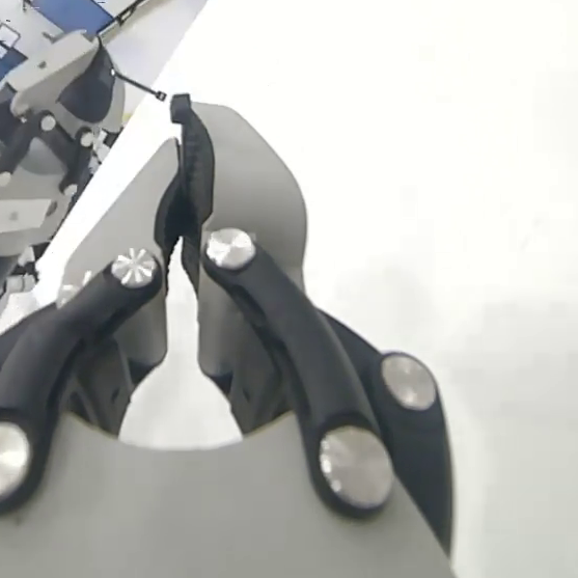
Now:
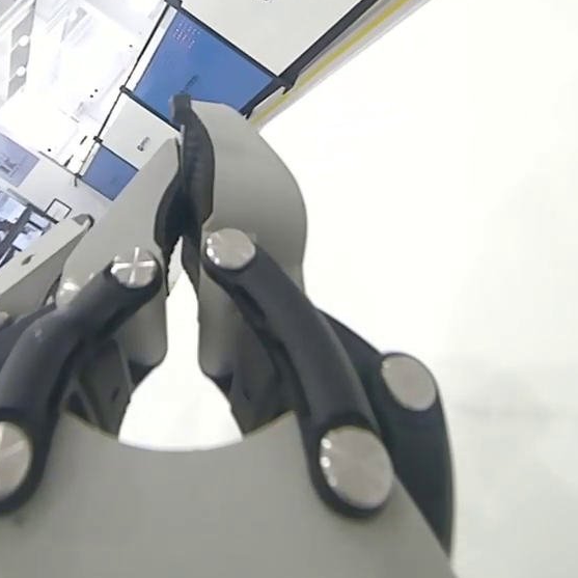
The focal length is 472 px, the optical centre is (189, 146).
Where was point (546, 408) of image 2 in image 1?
[434, 208]
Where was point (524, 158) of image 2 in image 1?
[473, 20]
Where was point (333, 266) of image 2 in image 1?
[289, 102]
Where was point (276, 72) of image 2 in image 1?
out of view
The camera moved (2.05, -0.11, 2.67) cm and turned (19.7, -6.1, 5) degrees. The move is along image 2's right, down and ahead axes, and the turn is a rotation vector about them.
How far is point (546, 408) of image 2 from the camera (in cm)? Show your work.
Match in image 1: (434, 208)
Lens distortion: small
With the camera's turn undone = (434, 208) rotated by (-19.7, 6.1, -5) degrees = (548, 370)
Shift in y = 370 − 408 = -38 px
Pixels from centre = 370 − 146 = 224 px
Depth = (focal length × move down − pixels from centre × move ahead) / shift = (472 × (-0.11) − 224 × 2.67) / (-38) = (-51.92 − 598.08) / (-38) = -650 / (-38) = 17.1 cm
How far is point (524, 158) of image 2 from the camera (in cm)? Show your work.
Match in image 1: (473, 20)
Lens distortion: small
With the camera's turn undone = (473, 20) rotated by (-19.7, 6.1, -5) degrees = (527, 155)
Shift in x = 527 − 524 = 3 px, too small to triangulate
Depth by eye ≈ 24.3 cm
